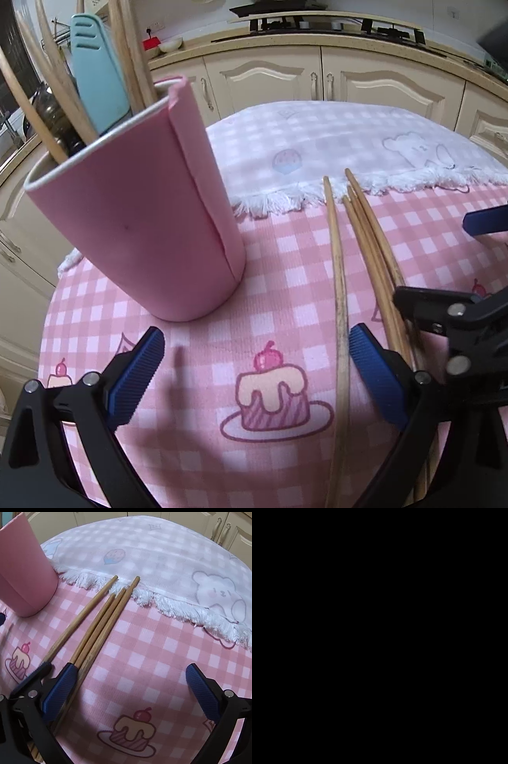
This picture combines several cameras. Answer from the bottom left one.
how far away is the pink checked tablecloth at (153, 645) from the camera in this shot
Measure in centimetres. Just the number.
12.4

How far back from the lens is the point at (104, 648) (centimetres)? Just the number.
12.6

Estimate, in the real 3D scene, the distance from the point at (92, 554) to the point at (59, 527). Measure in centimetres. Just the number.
92.8

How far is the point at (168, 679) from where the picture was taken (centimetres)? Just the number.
11.3

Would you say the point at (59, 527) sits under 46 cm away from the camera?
No.

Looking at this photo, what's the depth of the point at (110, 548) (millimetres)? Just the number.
166

